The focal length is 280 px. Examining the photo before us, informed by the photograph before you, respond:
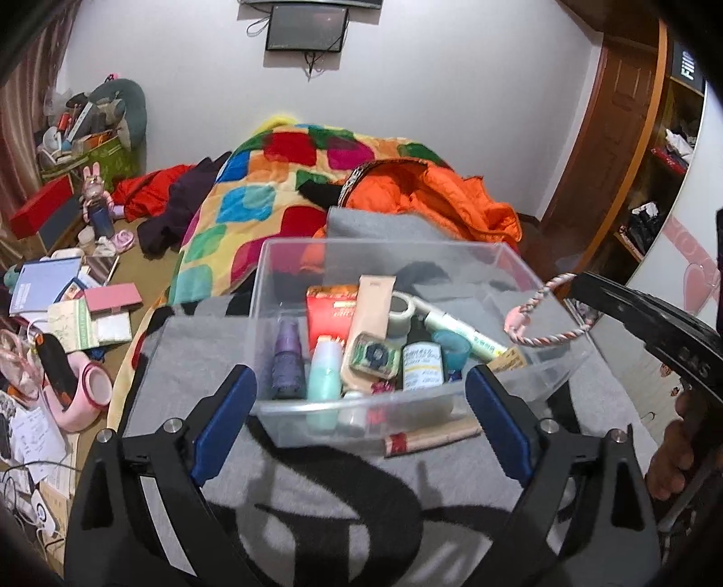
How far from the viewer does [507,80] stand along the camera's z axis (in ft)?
4.090

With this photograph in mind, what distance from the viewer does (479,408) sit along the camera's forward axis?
0.095 metres

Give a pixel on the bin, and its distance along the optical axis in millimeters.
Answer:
(515, 259), 263 millimeters

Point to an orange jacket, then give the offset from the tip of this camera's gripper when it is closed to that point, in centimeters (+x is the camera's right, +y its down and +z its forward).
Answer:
[429, 198], offset (12.5, -20.6, 35.2)

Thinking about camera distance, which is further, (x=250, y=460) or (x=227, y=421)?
(x=250, y=460)

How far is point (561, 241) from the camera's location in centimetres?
184.2

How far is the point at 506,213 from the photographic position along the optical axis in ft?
1.800

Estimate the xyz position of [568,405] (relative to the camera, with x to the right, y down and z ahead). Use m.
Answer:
(0.212, 0.117, 0.209)

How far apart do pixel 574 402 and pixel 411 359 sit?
0.666ft

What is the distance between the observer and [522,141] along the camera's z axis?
1.606m

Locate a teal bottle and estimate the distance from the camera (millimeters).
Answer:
[325, 377], 196 millimeters

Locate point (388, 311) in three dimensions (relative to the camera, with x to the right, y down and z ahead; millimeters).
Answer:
(23, 17, 239)

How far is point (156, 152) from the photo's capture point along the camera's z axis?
1.218 m

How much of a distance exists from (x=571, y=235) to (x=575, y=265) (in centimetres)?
53.2

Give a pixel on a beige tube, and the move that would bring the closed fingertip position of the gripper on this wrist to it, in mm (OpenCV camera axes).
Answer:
[371, 311], offset (8, -17, 107)

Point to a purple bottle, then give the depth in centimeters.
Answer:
(287,361), 19.6 centimeters

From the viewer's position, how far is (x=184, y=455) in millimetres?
57

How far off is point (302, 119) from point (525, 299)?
5.190 ft

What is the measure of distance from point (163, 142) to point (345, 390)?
1852 millimetres

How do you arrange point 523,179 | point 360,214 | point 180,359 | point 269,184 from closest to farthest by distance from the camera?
point 180,359, point 360,214, point 269,184, point 523,179

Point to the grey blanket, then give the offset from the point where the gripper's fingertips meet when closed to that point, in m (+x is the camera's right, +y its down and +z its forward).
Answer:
(316,487), offset (-0.029, 0.093, 0.016)

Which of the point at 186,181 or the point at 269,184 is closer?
the point at 269,184

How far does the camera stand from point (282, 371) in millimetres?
188
